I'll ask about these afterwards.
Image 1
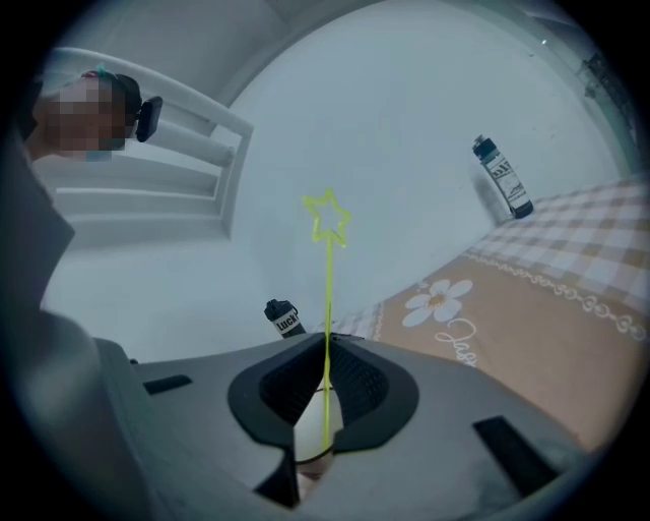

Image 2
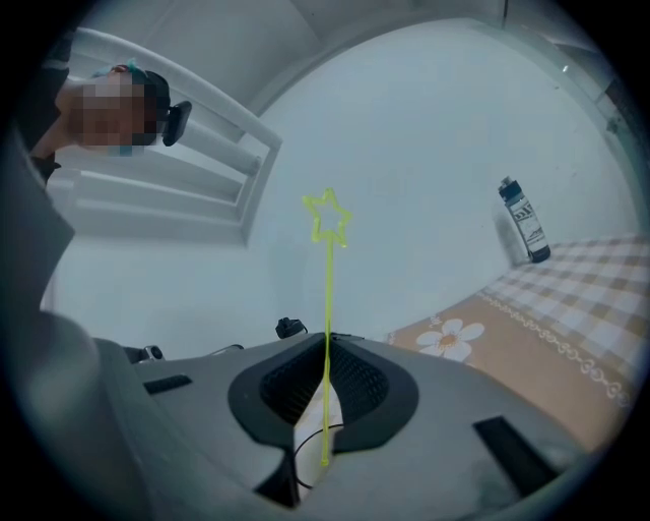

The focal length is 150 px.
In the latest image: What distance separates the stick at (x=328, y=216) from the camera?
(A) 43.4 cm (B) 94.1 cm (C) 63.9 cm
C
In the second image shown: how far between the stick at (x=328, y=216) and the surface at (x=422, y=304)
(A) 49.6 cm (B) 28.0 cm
A
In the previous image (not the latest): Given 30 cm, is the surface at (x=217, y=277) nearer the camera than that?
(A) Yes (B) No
B
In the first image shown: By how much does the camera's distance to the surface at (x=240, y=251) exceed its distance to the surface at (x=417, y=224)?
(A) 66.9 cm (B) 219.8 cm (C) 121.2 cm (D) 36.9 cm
D
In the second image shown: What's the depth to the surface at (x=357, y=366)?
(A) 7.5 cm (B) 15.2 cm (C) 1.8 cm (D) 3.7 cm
A
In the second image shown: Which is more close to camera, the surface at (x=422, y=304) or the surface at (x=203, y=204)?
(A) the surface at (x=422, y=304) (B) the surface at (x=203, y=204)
A
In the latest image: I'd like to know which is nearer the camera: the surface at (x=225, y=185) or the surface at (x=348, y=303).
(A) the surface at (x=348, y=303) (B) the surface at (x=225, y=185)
A
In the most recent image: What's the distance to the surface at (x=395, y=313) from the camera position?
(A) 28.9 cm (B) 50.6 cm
B
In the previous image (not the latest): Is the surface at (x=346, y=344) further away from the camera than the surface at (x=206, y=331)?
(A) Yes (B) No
B
